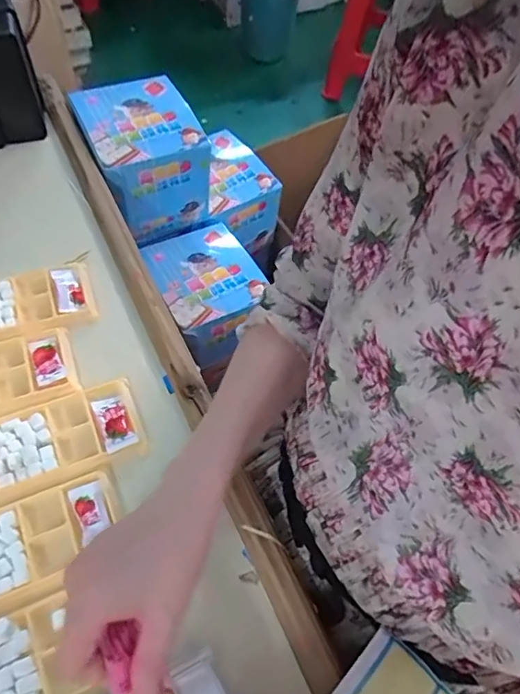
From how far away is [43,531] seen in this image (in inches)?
15.54

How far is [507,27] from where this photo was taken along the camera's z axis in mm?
198

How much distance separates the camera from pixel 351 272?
301 millimetres

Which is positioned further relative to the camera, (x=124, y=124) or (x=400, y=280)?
(x=124, y=124)

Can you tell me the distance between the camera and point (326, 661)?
36.4 centimetres

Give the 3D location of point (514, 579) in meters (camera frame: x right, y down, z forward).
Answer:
(0.115, 0.105, 0.234)

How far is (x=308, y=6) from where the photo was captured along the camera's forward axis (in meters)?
2.06

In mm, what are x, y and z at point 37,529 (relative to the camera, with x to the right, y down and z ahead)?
(-178, 146, 396)

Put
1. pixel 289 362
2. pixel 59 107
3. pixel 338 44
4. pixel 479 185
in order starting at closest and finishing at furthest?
pixel 479 185, pixel 289 362, pixel 59 107, pixel 338 44

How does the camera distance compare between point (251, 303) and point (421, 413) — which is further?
point (251, 303)

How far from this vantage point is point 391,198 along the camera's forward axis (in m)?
0.26

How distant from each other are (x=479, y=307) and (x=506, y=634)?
0.532 feet

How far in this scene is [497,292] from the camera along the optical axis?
206 mm

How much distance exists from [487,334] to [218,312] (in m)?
0.49

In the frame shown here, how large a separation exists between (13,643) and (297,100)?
187.7 cm

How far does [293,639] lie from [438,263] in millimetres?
306

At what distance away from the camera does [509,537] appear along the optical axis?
0.747 feet

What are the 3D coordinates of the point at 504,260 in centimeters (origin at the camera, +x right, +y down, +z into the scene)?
(9.2, -3.2, 20.0)

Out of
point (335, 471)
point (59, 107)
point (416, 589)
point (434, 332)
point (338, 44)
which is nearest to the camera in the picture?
point (434, 332)

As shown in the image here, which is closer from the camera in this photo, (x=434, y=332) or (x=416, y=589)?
(x=434, y=332)

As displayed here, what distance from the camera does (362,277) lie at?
29.2cm

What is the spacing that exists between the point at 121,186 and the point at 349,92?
4.827ft

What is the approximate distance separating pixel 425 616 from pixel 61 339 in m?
0.39
